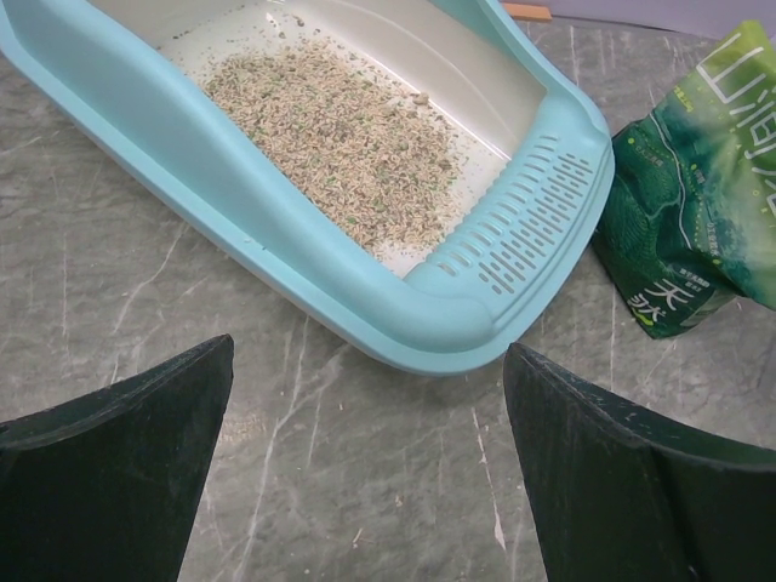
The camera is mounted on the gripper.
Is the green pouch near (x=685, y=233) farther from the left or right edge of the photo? Left
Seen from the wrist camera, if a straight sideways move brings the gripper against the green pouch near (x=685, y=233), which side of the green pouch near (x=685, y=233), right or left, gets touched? Left
